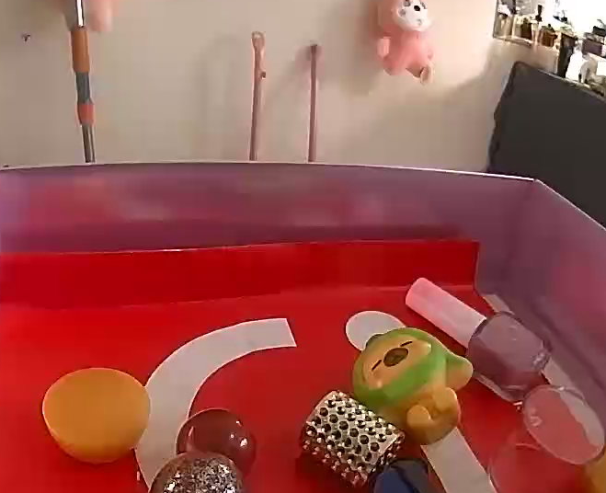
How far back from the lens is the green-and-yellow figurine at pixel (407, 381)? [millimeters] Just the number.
202
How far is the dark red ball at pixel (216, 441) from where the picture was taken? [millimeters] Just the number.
171
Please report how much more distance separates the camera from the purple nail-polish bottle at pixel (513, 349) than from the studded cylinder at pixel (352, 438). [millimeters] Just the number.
60
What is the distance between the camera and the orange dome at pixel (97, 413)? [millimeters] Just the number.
177
